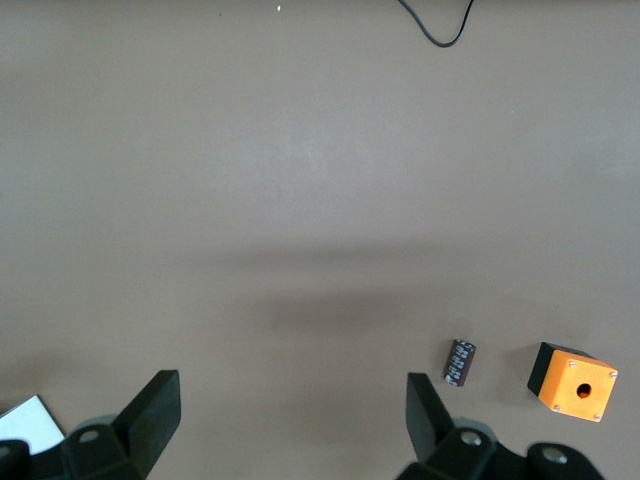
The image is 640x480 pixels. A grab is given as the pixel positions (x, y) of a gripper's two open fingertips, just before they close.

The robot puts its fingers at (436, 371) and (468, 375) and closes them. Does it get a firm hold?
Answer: Yes

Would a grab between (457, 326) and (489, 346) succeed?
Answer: No

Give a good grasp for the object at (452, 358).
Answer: [[435, 354], [478, 364]]

